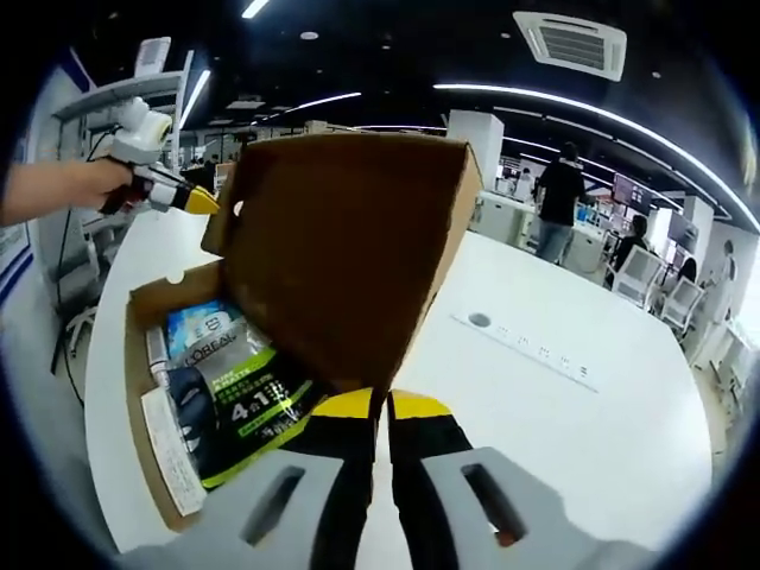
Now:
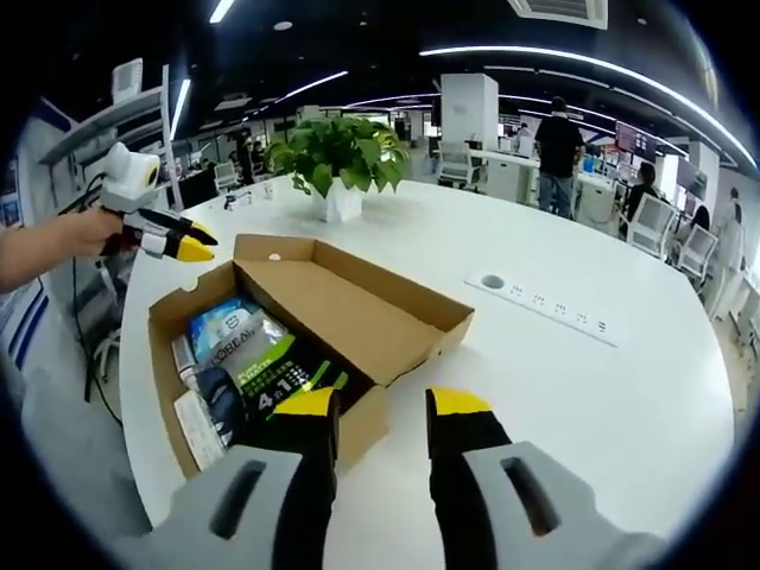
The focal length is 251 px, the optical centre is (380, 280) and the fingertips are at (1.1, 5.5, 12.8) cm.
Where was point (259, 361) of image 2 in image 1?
[236, 369]
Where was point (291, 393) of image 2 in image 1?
[268, 408]
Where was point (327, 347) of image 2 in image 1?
[311, 365]
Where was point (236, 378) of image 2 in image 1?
[211, 383]
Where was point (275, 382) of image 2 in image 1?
[251, 394]
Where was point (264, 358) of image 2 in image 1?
[242, 366]
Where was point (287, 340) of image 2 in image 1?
[268, 352]
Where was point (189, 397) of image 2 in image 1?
[158, 393]
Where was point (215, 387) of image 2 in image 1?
[187, 388]
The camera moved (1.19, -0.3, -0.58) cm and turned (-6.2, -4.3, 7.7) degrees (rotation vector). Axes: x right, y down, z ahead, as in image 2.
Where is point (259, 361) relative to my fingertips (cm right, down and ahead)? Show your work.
In image 1: (236, 369)
Lens distortion: too large to triangulate
Depth by eye ~ 20.9 cm
Right of the camera ~ -11.5 cm
Down from the camera ~ 7.7 cm
From the fingertips = (right, down, depth) - fingertips = (-11.5, 7.7, 20.9) - (1.1, 5.5, 12.8) = (-12.6, 2.2, 8.1) cm
Between the fingers? no
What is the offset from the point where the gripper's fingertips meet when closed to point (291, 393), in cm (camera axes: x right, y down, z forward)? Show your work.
In image 1: (268, 408)
Lens distortion: too large to triangulate
Depth by eye ~ 17.4 cm
Right of the camera ~ -7.0 cm
Down from the camera ~ 8.9 cm
From the fingertips = (right, down, depth) - fingertips = (-7.0, 8.9, 17.4) - (1.1, 5.5, 12.8) = (-8.1, 3.4, 4.6) cm
Between the fingers? no
